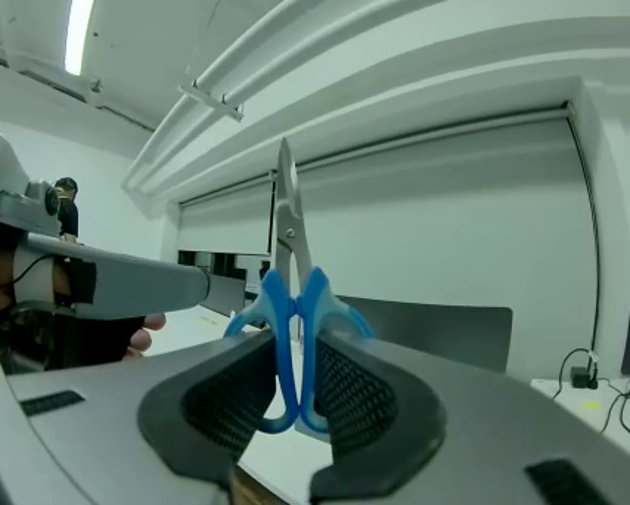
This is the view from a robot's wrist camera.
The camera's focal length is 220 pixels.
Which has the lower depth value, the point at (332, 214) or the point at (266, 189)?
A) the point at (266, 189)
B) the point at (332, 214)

B

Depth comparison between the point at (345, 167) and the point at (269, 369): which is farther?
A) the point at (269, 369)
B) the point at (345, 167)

B

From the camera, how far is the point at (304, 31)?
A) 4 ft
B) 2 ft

A

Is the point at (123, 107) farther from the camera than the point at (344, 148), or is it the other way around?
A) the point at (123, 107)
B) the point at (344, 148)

A

